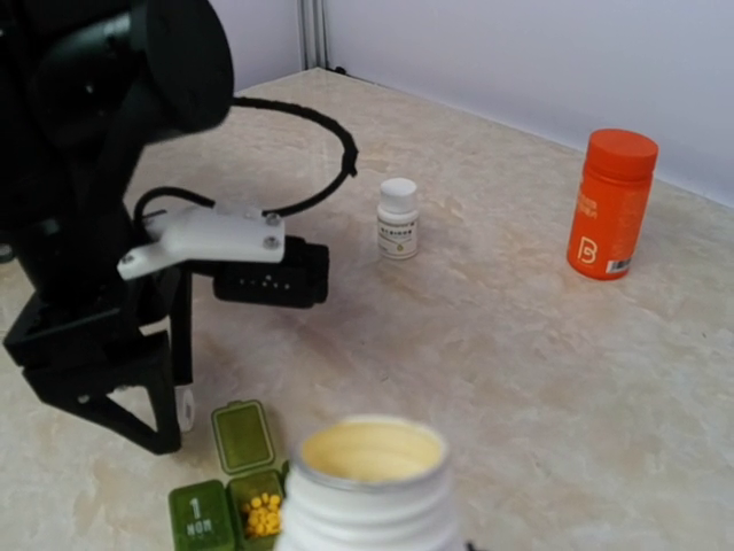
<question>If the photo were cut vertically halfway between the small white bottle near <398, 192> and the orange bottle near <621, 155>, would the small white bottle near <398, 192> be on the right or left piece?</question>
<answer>left</answer>
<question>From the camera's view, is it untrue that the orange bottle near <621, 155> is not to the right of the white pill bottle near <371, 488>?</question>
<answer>yes</answer>
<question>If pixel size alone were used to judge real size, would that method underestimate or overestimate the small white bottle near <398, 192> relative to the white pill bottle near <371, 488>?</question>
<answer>underestimate</answer>
